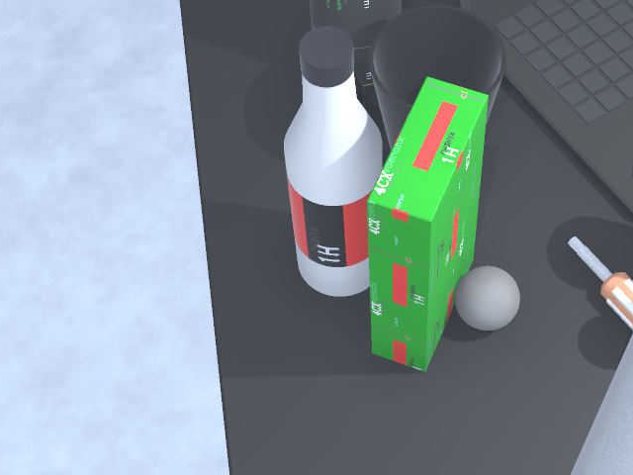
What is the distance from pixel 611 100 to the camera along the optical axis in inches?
39.59

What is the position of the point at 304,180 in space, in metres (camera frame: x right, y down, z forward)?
(-0.007, -0.034, 0.836)

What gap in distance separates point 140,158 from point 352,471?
1.228 metres

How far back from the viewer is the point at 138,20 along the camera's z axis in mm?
2186

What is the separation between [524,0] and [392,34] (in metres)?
0.158

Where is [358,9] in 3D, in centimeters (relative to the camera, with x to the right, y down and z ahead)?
(2.9, -15.7, 96.0)

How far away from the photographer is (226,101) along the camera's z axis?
3.409 feet

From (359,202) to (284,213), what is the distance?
140mm

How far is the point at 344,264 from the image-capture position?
0.911m

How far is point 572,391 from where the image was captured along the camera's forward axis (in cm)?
90.3

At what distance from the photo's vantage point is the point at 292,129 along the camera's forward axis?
32.71 inches

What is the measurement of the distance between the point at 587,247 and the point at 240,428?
263mm

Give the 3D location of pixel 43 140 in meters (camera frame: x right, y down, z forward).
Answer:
(-0.409, -0.146, 2.075)

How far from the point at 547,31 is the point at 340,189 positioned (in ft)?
0.948

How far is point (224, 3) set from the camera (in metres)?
1.089

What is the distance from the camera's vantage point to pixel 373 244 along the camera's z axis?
0.802 meters

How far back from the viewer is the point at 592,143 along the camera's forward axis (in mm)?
988

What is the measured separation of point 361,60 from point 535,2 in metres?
0.150
